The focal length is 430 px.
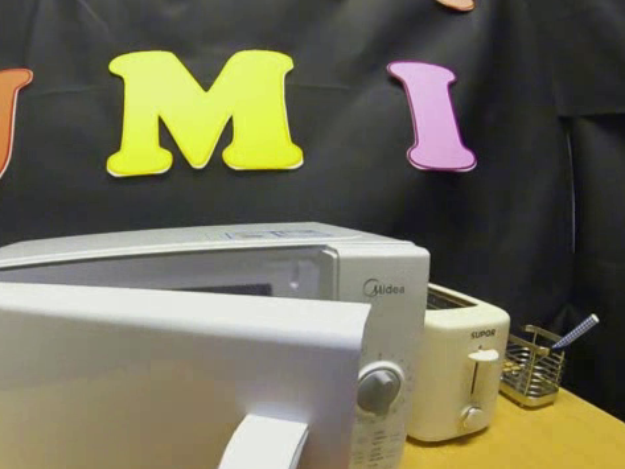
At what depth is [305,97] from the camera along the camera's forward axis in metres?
0.806

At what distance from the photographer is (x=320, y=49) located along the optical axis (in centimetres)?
82.0

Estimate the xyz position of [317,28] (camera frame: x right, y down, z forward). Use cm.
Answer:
(2.9, -51.5, 82.0)

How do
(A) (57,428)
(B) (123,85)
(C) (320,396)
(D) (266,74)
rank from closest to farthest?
(C) (320,396) → (A) (57,428) → (B) (123,85) → (D) (266,74)

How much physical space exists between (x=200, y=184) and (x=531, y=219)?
2.384 feet

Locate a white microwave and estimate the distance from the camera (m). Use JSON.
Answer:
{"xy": [382, 288], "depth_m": 0.290}

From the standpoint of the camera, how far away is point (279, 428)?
0.371 feet

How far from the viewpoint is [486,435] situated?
0.415 m

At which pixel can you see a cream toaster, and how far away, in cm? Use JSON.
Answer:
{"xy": [461, 374], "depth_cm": 39.3}

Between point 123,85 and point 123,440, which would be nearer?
point 123,440

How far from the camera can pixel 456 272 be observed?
861 mm

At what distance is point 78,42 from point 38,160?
281 mm

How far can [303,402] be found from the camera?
0.380 ft

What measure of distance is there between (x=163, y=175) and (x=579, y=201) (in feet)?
3.061

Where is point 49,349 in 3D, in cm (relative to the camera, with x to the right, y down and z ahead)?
(-10.0, 4.5, 13.2)

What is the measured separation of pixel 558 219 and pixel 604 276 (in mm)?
189

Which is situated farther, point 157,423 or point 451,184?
point 451,184

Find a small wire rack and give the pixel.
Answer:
(534,365)

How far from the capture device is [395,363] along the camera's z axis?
0.992 ft

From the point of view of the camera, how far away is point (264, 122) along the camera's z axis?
0.779 metres
